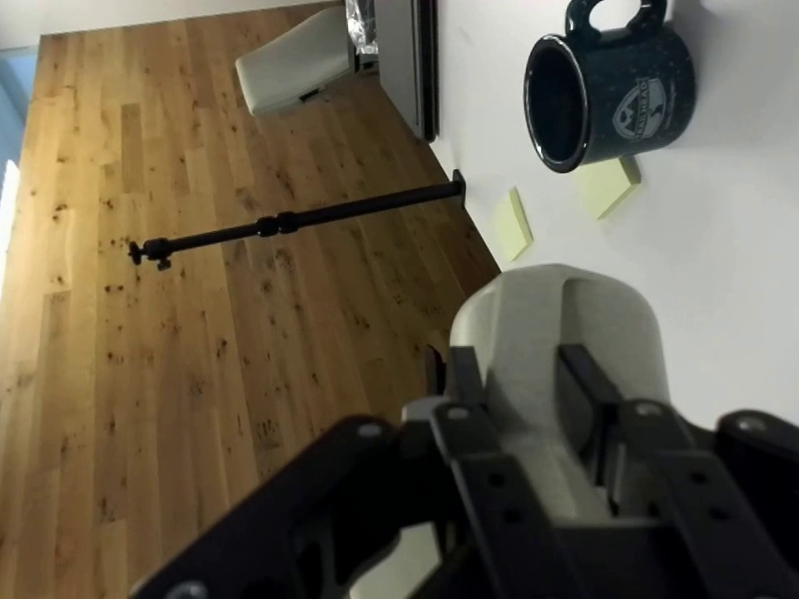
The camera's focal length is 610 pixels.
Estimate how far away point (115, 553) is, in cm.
149.1
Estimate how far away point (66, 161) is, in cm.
229.2
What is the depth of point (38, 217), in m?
2.12
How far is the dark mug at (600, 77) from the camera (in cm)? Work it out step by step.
Physical size ≈ 12.5 cm
Edges: (525, 97), (689, 55)
Size in pixels = √((689 - 525)² + (97 - 55)²) = 169 px
Distance = focal length × physical size / size in pixels = 610 × 12.5 / 169 = 45.1 cm
